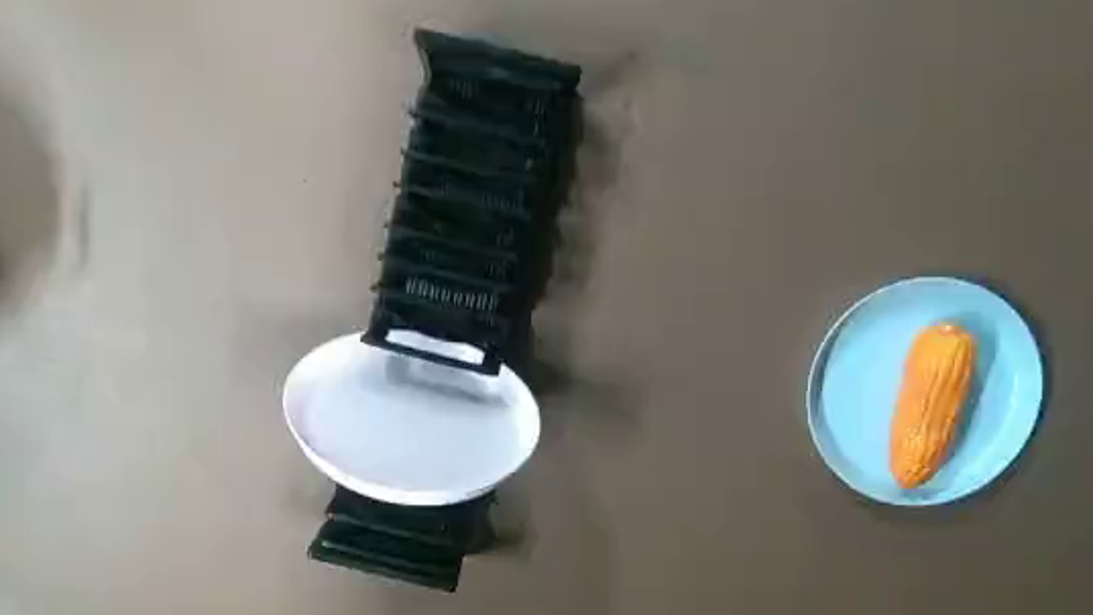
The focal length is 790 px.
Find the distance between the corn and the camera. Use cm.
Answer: 60
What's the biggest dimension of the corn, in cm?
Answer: 13
